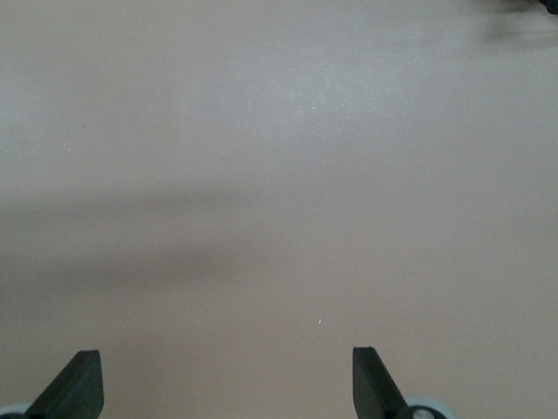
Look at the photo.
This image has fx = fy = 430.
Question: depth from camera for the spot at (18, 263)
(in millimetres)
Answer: 602

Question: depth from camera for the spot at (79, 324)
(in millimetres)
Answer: 623

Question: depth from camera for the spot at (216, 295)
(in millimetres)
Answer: 625

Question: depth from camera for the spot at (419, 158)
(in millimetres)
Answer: 603

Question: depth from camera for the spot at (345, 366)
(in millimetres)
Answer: 656

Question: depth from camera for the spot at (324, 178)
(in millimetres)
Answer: 602

